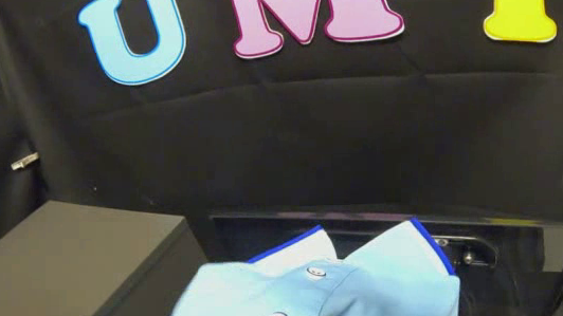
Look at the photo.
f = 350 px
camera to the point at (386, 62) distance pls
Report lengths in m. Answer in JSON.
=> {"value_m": 0.664}
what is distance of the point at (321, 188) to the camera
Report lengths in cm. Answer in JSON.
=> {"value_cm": 86.3}
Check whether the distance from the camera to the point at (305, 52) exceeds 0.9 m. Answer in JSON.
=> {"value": false}
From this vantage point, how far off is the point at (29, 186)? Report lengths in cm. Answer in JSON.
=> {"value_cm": 106.7}
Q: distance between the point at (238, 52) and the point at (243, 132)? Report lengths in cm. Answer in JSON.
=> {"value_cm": 22.7}
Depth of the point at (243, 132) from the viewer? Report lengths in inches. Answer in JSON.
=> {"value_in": 33.5}
